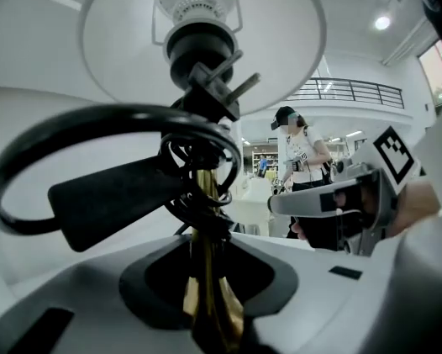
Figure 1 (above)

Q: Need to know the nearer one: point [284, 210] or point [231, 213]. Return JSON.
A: {"answer": "point [284, 210]"}
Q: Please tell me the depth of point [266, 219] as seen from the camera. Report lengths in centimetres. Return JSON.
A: {"answer_cm": 90.3}
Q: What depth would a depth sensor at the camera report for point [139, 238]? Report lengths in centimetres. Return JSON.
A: {"answer_cm": 31.0}
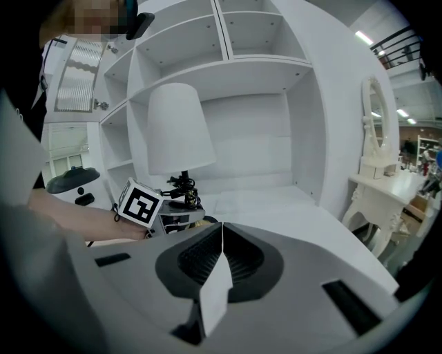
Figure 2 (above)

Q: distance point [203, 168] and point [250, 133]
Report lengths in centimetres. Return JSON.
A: {"answer_cm": 27.1}
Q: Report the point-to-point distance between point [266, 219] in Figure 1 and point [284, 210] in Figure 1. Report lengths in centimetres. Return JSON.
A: {"answer_cm": 83.7}
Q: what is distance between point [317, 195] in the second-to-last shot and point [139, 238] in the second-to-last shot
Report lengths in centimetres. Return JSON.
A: {"answer_cm": 42.1}
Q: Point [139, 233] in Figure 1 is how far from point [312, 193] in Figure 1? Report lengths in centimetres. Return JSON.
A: {"answer_cm": 41.3}
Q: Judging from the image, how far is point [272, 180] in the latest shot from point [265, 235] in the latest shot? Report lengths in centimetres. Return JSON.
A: {"answer_cm": 43.4}
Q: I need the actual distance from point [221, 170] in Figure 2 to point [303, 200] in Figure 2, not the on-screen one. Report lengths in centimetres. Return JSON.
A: {"answer_cm": 36.4}
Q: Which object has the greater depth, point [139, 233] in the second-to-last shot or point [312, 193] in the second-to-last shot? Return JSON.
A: {"answer": "point [139, 233] in the second-to-last shot"}
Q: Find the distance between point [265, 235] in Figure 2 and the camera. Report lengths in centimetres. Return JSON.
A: {"answer_cm": 7.6}
